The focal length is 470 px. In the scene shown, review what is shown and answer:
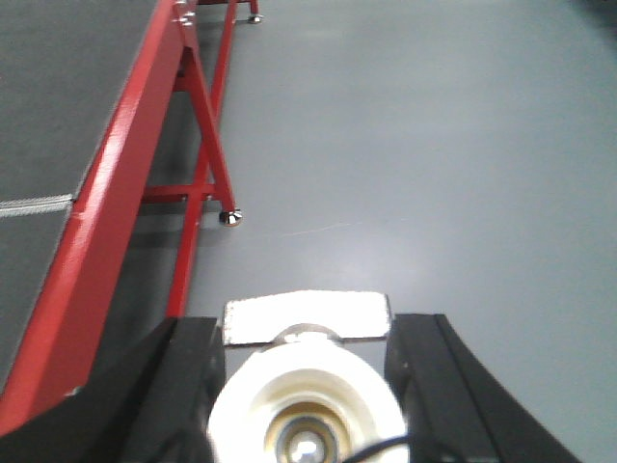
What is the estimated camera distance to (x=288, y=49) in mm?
2120

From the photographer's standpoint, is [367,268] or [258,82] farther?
[258,82]

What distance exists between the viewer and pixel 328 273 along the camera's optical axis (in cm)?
137.9

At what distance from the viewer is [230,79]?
200.7 centimetres

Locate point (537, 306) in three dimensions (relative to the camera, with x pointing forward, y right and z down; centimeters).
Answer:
(127.6, 64.7, 25.8)

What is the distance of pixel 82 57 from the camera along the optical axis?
838 millimetres

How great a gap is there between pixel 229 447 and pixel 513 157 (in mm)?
1667

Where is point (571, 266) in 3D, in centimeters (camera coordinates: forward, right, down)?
(134.3, 77.7, 15.9)

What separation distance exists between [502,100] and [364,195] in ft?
2.333

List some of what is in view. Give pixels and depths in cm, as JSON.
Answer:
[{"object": "wide dark grey belt conveyor", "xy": [48, 107], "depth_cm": 74.4}, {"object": "white round valve", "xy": [307, 391], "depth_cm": 17.6}, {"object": "smooth grey floor", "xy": [434, 145], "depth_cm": 168.0}]

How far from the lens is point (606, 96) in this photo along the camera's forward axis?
177.7 centimetres

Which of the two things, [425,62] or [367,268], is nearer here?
[367,268]

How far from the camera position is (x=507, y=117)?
68.53 inches

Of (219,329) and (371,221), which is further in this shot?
(371,221)

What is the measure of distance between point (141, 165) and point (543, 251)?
1167 millimetres

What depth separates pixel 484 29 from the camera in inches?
82.87

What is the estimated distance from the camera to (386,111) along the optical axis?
1810 millimetres

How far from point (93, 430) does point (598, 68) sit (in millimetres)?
2267
